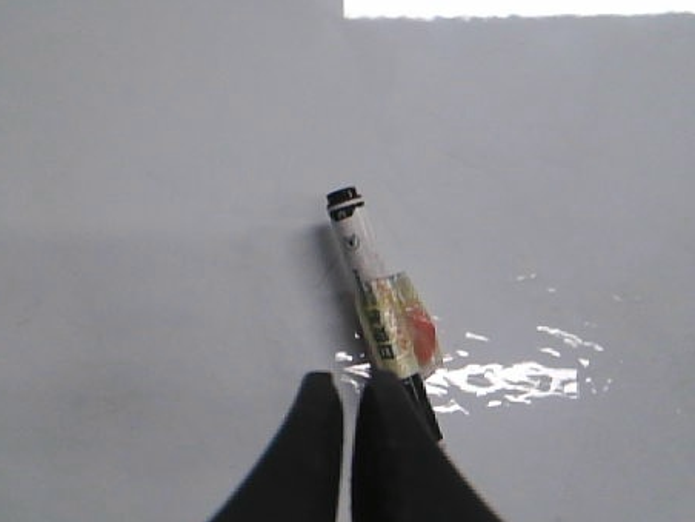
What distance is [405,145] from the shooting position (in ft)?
1.103

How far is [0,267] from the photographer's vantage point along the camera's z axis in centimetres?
31.8

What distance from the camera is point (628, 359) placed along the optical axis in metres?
0.334

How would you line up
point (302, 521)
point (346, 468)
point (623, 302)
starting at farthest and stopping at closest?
point (623, 302)
point (346, 468)
point (302, 521)

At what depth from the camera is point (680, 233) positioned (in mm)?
342

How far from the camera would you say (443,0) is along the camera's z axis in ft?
1.133

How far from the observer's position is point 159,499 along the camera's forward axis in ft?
1.029

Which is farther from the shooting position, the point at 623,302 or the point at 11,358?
the point at 623,302

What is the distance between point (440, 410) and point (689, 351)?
114 mm

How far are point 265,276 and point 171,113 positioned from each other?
8.3cm

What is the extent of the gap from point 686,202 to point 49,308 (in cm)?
28.1

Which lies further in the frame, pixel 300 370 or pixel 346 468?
pixel 300 370

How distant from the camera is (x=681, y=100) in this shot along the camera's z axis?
34.8 centimetres

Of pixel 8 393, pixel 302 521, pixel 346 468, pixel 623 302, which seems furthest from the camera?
pixel 623 302

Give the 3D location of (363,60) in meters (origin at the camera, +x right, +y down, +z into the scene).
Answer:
(0.007, -0.091, 0.339)

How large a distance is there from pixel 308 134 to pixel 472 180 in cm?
7.6

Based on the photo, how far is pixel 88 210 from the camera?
323 millimetres

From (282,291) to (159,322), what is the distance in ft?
0.172

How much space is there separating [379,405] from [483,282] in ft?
0.779

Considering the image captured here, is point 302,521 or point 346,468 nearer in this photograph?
point 302,521

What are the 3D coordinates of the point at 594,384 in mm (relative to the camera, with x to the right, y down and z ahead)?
(106, 53, 332)

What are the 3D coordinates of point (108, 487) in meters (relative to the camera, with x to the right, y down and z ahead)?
(-0.095, 0.090, 0.312)

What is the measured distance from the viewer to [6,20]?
329 millimetres
